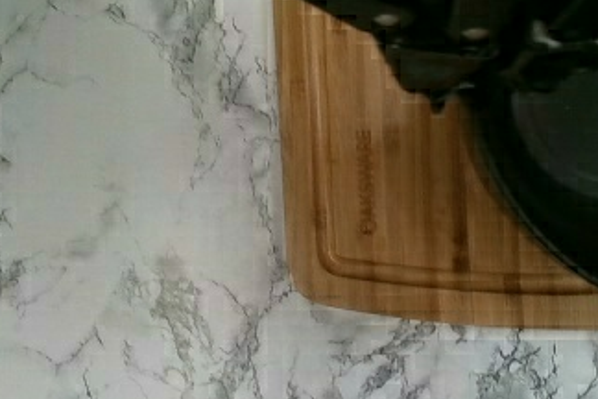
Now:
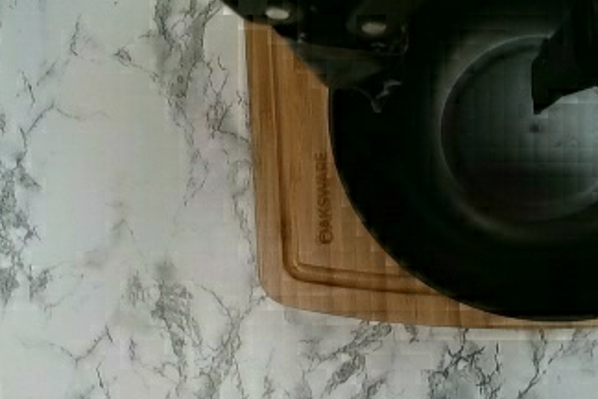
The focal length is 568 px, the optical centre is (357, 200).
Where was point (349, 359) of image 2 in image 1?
[387, 361]
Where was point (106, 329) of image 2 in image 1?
[94, 330]
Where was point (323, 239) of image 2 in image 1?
[365, 229]
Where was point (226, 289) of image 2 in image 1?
[241, 284]
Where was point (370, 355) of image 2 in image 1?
[410, 357]
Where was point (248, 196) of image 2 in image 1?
[269, 179]
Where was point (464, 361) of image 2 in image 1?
[517, 362]
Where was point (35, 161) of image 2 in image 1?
[4, 133]
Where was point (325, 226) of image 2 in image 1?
[367, 214]
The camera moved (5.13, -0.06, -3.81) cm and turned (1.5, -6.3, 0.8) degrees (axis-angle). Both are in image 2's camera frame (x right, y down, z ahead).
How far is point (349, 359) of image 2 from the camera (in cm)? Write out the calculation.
Match in image 1: (387, 361)
Lens distortion: small
Without the rotation = (387, 361) rotated by (-1.5, 6.3, -0.8) degrees = (453, 378)
Disparity in x = 453 - 349 = 104 px
Pixels from centre = 453 - 357 = 96 px
Depth = (focal length · move right - pixels from centre · move ahead) / disparity = (568 · 5.13 - 96 · (-3.81)) / 104 = (2913.84 - (-365.76)) / 104 = 3279.6 / 104 = 31.5 cm
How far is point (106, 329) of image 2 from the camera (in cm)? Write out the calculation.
Match in image 1: (94, 330)
Lens distortion: small
Without the rotation = (94, 330) rotated by (-1.5, 6.3, -0.8) degrees = (167, 343)
Disparity in x = 167 - 106 = 61 px
Pixels from centre = 167 - 357 = -190 px
Depth = (focal length · move right - pixels from centre · move ahead) / disparity = (568 · 5.13 - (-190) · (-3.81)) / 61 = (2913.84 - 723.9) / 61 = 2189.94 / 61 = 35.9 cm
